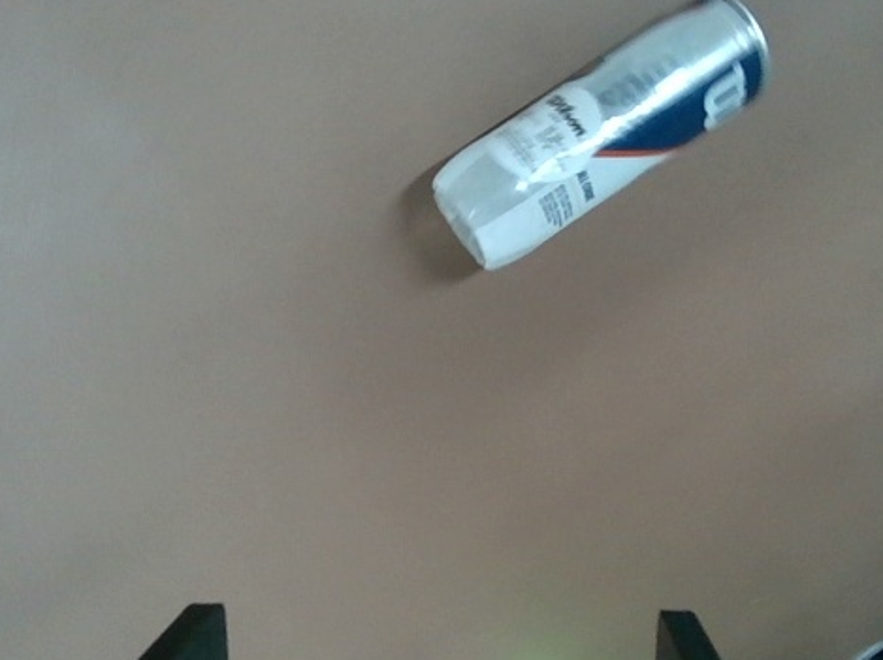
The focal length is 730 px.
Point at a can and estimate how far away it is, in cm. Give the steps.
Pixel: (682, 76)
Endpoints: (452, 229), (758, 25)
Span in the image = sqrt((758 - 452)**2 + (229 - 25)**2) = 368 px
Actual span ~ 22.0 cm
Depth = focal length * actual span / span in the image = 730 * 22.0 / 368 = 43.6 cm
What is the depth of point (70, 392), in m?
0.450
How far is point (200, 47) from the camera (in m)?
0.409
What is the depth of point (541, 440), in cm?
57.3
